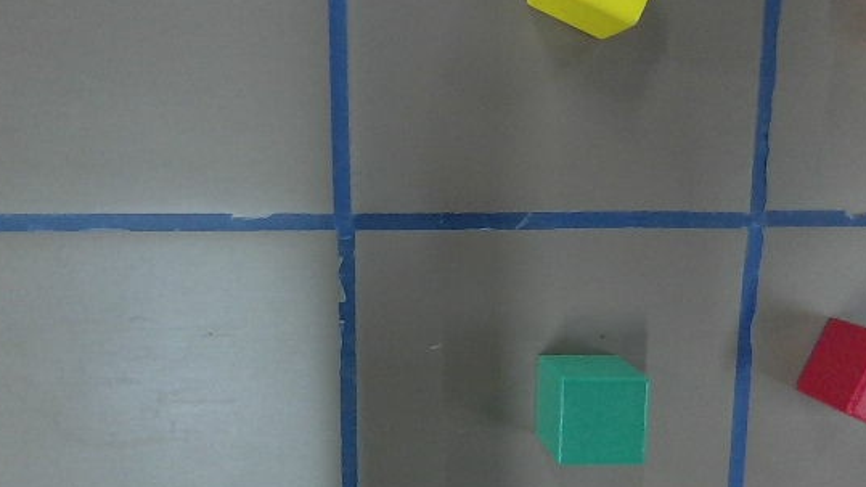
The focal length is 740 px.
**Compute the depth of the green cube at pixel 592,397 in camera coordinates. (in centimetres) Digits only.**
39.7

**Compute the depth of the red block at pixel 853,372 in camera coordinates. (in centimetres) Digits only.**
41.5

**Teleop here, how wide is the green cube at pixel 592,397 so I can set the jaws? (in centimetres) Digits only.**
6.1

